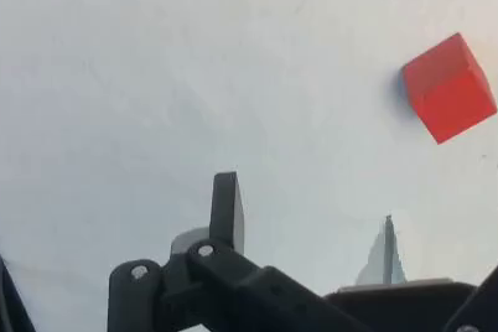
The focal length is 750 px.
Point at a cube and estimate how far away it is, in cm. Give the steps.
Pixel: (449, 87)
Opposite edges: (423, 53), (467, 128)
Size in the image = √((467 - 423)² + (128 - 53)²) = 87 px
Actual size ≈ 6.7 cm
Distance from the camera = focal length × actual size / size in the image = 750 × 6.7 / 87 = 57.8 cm
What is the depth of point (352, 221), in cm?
70.9
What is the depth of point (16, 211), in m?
0.707
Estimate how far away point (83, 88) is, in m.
0.608
